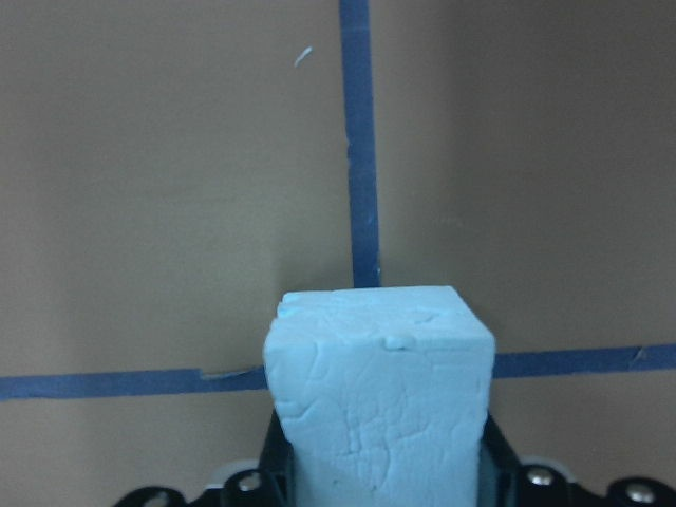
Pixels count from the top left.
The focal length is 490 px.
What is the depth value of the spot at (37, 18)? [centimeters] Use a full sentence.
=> The distance between the lens and the spot at (37, 18) is 16.3 cm.
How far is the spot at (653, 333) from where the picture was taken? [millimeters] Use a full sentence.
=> The z-distance from the camera to the spot at (653, 333) is 181 mm.
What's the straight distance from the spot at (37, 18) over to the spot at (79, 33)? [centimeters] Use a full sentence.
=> A string stretched from the spot at (37, 18) to the spot at (79, 33) would measure 1.5 cm.
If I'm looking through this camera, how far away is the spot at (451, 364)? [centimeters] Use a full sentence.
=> The depth of the spot at (451, 364) is 12.9 cm.
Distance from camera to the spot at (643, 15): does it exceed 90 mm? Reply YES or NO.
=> YES
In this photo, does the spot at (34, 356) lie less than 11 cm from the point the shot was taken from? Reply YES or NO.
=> NO
